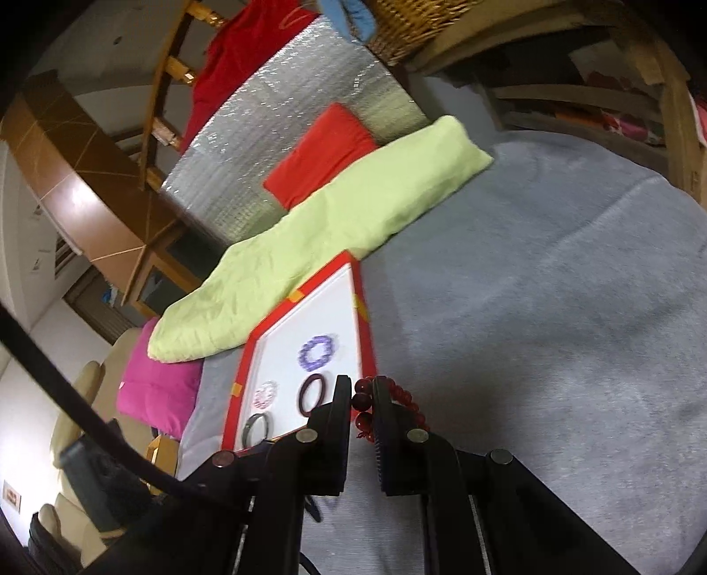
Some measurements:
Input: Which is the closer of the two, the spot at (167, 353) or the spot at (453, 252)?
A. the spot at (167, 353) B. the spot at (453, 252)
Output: B
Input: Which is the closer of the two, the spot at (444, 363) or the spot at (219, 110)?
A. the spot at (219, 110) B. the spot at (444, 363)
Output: B
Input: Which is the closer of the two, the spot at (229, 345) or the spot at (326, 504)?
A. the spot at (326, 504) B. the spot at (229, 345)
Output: A
